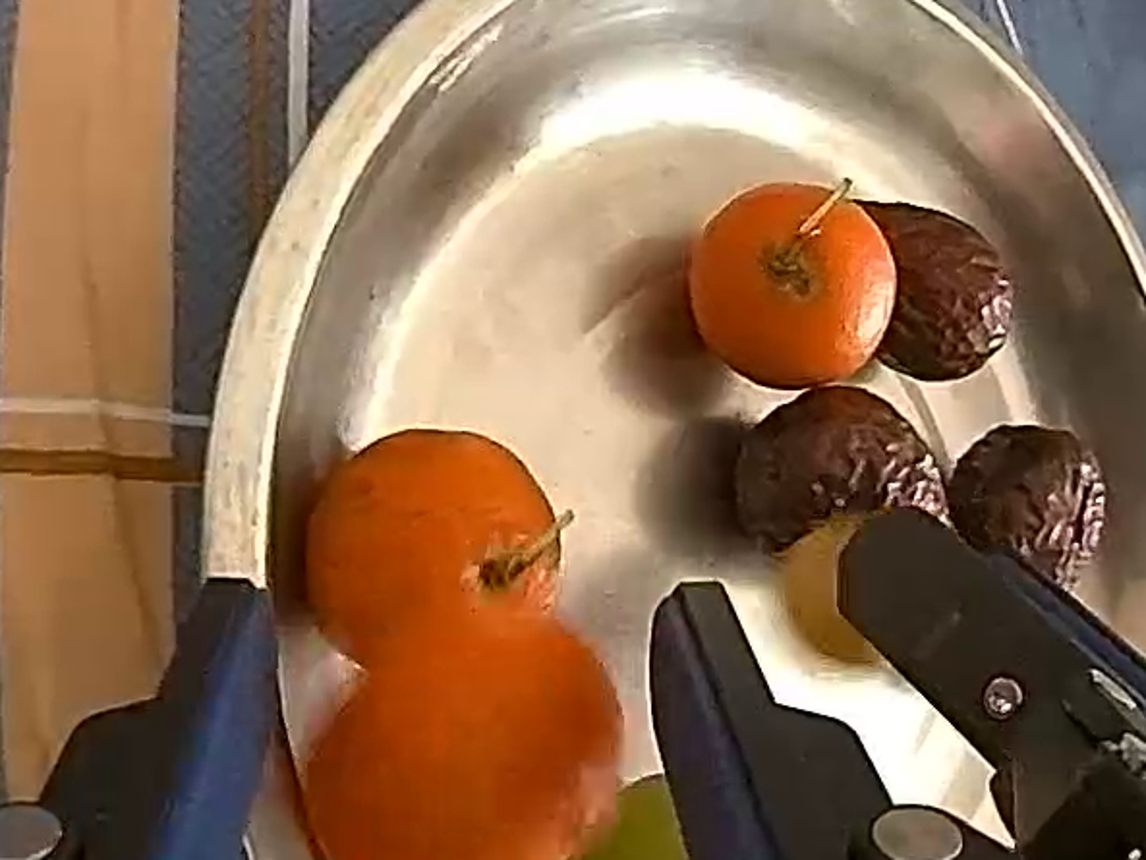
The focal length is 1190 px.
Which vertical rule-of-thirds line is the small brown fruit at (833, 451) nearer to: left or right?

right

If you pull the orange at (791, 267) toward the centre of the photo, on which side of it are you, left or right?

left

